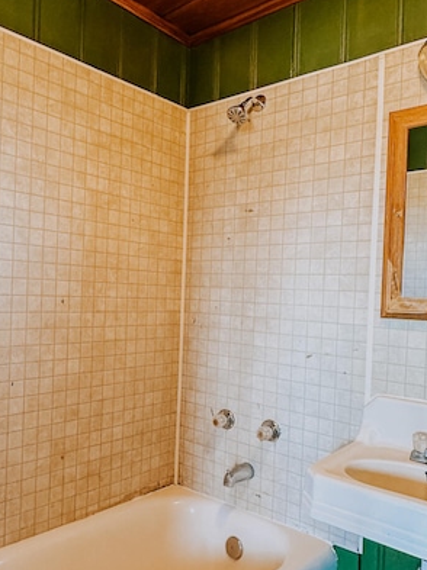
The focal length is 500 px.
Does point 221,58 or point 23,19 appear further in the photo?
point 221,58

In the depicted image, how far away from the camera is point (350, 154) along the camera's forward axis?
1.85 metres

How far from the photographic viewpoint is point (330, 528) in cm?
182

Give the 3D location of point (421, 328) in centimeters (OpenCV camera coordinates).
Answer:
(64, 14, 168)

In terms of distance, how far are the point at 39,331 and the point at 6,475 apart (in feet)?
1.61

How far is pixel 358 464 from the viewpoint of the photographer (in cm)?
160

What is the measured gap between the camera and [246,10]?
2093mm

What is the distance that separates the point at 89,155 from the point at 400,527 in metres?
1.53

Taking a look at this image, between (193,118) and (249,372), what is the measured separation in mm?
1151

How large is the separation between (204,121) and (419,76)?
2.86ft

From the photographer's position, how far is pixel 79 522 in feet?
5.89

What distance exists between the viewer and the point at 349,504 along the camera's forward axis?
4.47 ft

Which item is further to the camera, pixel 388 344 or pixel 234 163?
pixel 234 163

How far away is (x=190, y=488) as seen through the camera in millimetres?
2205

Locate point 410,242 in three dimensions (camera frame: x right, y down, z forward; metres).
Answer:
(0.62, -0.13, 1.71)

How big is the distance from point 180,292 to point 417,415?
1.06m

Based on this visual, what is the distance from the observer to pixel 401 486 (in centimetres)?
157

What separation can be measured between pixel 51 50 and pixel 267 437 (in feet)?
5.34

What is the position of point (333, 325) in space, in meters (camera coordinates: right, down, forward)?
(0.41, 0.15, 1.84)

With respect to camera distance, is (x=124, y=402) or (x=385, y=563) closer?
(x=385, y=563)

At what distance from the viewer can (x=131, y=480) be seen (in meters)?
2.04
